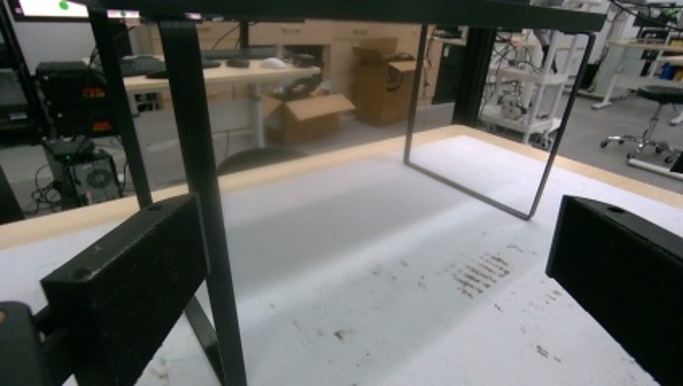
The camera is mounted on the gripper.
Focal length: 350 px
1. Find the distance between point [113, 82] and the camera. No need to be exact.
Estimated at 273 millimetres.
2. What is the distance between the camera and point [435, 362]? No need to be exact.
Around 237 millimetres.
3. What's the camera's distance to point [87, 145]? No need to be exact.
About 1316 millimetres.
